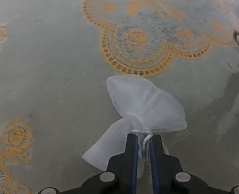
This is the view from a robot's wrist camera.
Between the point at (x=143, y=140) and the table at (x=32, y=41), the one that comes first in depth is the point at (x=143, y=140).
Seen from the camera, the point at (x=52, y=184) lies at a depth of 124 millimetres.
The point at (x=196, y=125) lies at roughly 153 millimetres from the camera.
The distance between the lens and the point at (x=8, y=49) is 165 millimetres.
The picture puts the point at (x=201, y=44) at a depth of 191 millimetres.
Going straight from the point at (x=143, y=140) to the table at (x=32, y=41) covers 143 millimetres.
